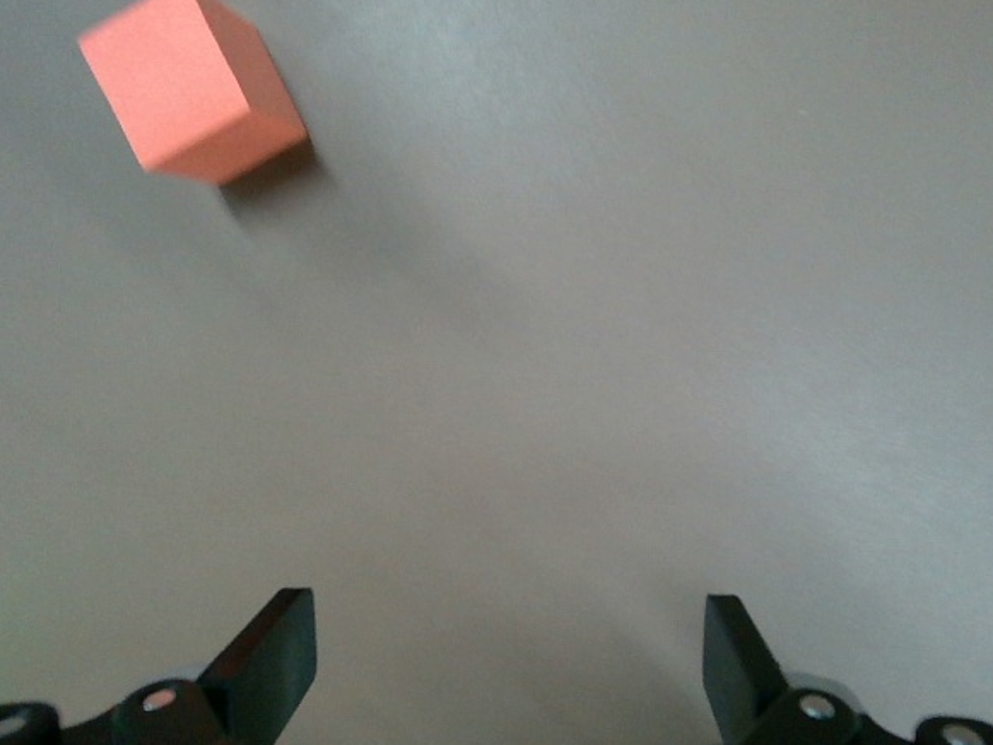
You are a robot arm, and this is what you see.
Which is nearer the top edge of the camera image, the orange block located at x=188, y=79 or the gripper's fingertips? the orange block located at x=188, y=79
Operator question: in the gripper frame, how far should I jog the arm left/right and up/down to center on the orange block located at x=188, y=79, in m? 0.152 metres left, 0.184 metres up
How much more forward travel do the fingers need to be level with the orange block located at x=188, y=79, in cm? 14.5 centimetres
